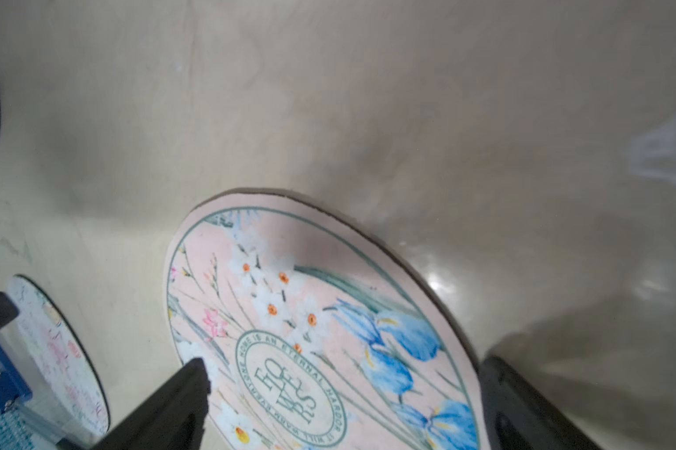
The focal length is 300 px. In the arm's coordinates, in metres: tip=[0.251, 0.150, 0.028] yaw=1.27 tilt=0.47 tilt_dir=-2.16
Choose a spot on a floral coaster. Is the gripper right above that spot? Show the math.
Floral coaster: at (328, 346)
Where the gripper would land: (368, 340)
Error right in the image ≈ -0.018 m
Error up in the image ≈ -0.010 m
Image right, in the arm's axes = (cos(yaw), sin(yaw)) = (cos(1.27), sin(1.27)) = (0.296, 0.955)
Image up, in the arm's axes = (-sin(yaw), cos(yaw)) = (-0.955, 0.296)
Move = error right · image right + error up · image up = -0.018 · (0.296, 0.955) + (-0.010) · (-0.955, 0.296) = (0.004, -0.020) m
Goal = tip + move = (0.251, 0.150) + (0.004, -0.020) = (0.255, 0.130) m
Length of the move = √(0.004² + (-0.020)²) = 0.02040 m
Lined up (within 0.02 m)? 0.02040 ≥ 0.02, so no
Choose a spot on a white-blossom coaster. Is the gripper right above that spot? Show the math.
White-blossom coaster: at (55, 349)
Where the gripper would land: (368, 340)
Error right in the image ≈ -0.345 m
Error up in the image ≈ -0.149 m
Image right, in the arm's axes = (cos(yaw), sin(yaw)) = (cos(1.27), sin(1.27)) = (0.296, 0.955)
Image up, in the arm's axes = (-sin(yaw), cos(yaw)) = (-0.955, 0.296)
Move = error right · image right + error up · image up = -0.345 · (0.296, 0.955) + (-0.149) · (-0.955, 0.296) = (0.040, -0.374) m
Goal = tip + move = (0.251, 0.150) + (0.040, -0.374) = (0.291, -0.224) m
Length of the move = √(0.040² + (-0.374)²) = 0.376 m
Lined up (within 0.02 m)? 0.376 ≥ 0.02, so no
